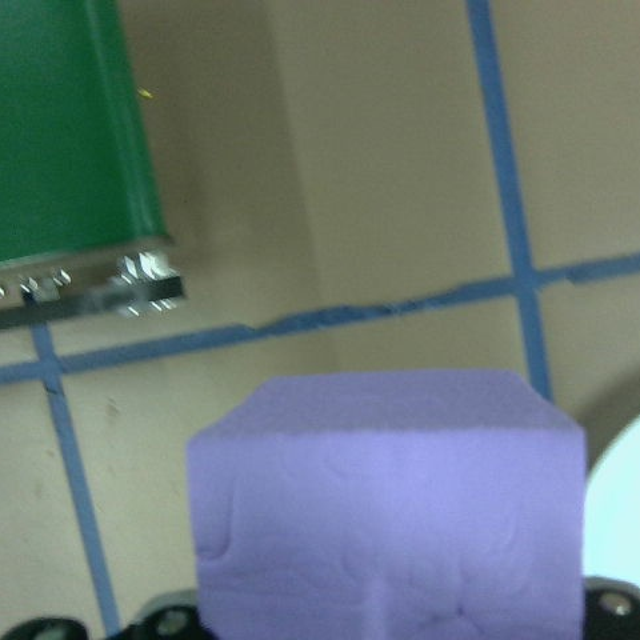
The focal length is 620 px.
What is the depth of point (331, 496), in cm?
10.4
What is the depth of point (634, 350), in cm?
28.9
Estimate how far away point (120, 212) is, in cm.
23.3
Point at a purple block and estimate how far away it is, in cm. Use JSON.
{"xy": [398, 506], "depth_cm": 10.3}
